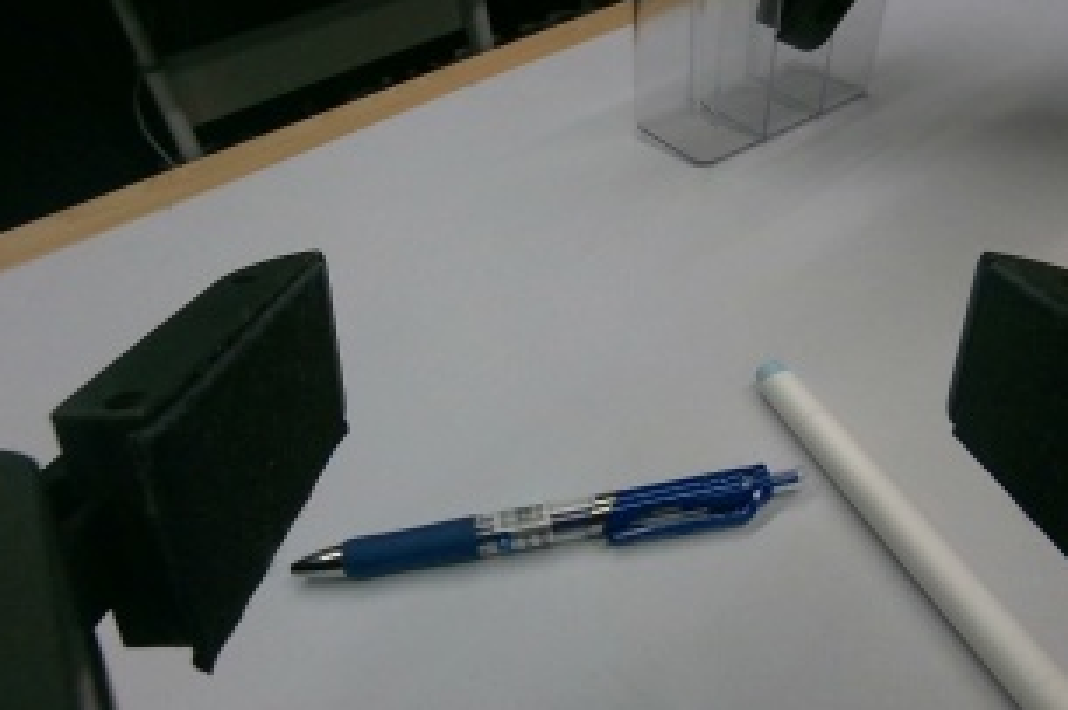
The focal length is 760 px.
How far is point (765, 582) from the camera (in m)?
0.206
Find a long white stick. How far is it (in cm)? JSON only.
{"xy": [922, 550], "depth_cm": 19.6}
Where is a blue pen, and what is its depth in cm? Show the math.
Pixel: (555, 522)
Edge pixels: (303, 574), (799, 485)
Size in pixels = √((799 − 303)² + (574 − 485)²) = 504 px
True size ≈ 14.8 cm
Depth = focal length × true size ÷ size in pixels = 760 × 14.8 ÷ 504 = 22.3 cm
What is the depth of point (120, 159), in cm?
172.2
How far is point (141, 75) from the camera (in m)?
1.600
